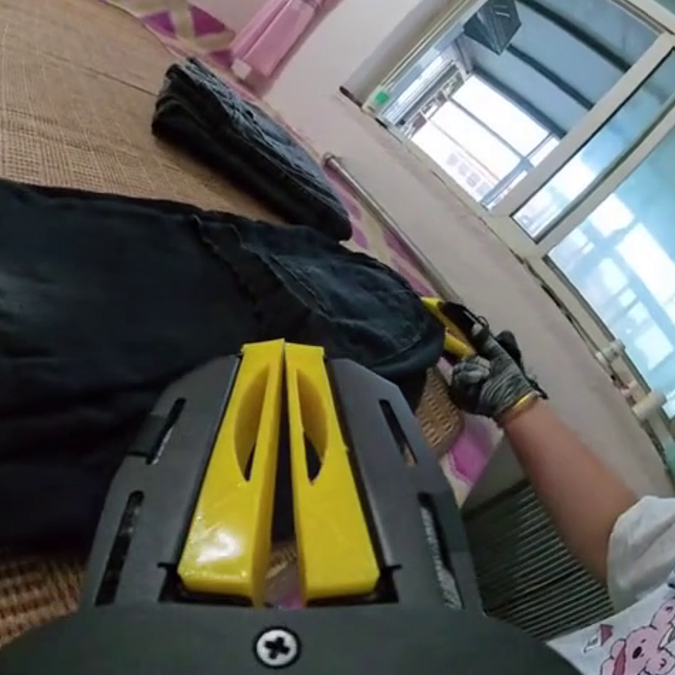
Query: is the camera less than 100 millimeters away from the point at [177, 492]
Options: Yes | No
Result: Yes
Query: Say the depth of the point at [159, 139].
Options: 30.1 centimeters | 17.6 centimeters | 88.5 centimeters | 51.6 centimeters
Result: 51.6 centimeters
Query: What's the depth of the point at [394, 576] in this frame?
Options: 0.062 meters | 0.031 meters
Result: 0.062 meters
